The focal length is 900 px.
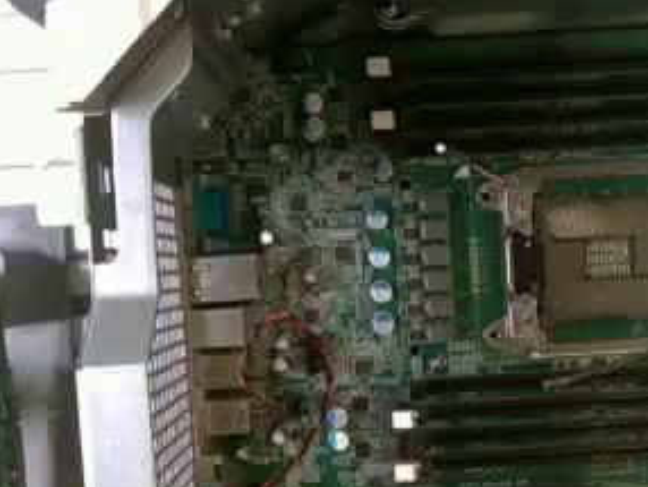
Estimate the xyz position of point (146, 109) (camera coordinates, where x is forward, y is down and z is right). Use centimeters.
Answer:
(22.9, -3.3, -4.4)

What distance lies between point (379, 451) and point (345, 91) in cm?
14.5

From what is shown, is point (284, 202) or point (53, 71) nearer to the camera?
point (53, 71)

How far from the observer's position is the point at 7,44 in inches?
15.34

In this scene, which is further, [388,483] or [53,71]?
[388,483]

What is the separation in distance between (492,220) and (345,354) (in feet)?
0.262

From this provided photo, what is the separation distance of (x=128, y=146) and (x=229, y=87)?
98 millimetres

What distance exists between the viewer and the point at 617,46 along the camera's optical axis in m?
0.355

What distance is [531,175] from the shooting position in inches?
14.00

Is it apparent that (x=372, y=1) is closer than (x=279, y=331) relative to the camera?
Yes

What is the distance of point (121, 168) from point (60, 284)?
0.553 ft

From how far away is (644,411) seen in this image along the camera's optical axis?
35.1cm

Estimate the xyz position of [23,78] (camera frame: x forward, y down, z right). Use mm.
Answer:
(389, -69, -126)

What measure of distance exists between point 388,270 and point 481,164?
0.185 ft

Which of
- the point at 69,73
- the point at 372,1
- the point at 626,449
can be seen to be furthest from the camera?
the point at 626,449

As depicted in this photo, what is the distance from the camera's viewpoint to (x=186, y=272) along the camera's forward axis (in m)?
0.329

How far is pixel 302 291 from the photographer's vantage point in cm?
35.9

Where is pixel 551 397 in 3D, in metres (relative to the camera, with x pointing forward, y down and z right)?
(0.352, 0.062, 0.092)

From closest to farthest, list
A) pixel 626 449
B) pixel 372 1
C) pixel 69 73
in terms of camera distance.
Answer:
pixel 69 73 < pixel 372 1 < pixel 626 449

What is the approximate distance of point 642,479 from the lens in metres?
0.352

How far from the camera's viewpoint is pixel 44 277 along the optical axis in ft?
1.247

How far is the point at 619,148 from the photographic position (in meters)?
0.355

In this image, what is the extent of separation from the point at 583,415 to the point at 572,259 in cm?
6.3
